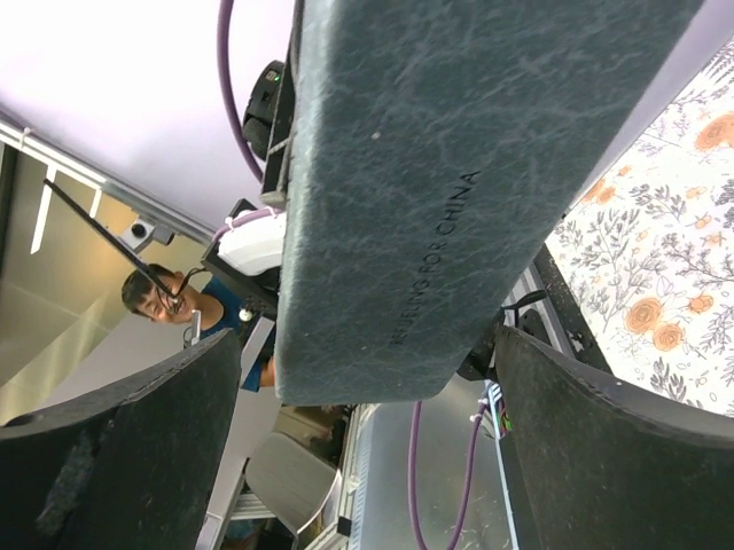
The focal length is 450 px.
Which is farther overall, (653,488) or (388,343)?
(388,343)

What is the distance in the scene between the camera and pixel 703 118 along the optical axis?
1.653 feet

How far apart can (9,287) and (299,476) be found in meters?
2.800

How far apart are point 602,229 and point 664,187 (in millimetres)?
85

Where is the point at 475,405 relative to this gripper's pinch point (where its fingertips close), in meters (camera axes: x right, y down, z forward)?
(0.148, 0.157, 0.481)

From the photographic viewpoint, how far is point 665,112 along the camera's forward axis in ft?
1.885

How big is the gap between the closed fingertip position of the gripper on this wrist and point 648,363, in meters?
0.368

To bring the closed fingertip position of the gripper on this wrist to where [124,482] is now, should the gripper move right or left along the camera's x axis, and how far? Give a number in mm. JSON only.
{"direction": "left", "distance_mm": 42}

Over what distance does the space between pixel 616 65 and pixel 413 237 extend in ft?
0.177

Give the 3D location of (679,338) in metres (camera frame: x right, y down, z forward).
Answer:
(0.272, 0.052, 0.392)

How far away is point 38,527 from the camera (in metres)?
0.062

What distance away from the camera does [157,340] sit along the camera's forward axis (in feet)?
8.307

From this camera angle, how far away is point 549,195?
0.105 metres

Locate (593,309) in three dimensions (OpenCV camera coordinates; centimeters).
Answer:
(25.4, 3.4, 51.1)

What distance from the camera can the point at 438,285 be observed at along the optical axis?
0.411 ft

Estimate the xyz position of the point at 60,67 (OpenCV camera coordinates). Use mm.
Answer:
(-492, -337, 702)

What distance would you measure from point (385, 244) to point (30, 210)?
377.1 centimetres

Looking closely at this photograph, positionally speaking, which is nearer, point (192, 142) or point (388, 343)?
point (388, 343)

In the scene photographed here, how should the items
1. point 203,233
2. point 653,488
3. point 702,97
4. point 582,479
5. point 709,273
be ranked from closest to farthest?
point 653,488 < point 582,479 < point 709,273 < point 702,97 < point 203,233

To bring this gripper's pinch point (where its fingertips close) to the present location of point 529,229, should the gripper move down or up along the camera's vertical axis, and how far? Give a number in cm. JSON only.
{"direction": "up", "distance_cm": 3.2}

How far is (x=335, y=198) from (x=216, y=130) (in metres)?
0.730

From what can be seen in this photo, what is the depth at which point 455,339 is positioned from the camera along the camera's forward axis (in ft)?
0.484

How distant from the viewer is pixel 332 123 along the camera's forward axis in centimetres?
8.8

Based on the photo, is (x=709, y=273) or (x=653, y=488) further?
(x=709, y=273)

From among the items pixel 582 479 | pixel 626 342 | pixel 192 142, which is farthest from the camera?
pixel 192 142

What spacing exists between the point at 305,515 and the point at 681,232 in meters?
2.117

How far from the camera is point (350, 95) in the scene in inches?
3.31
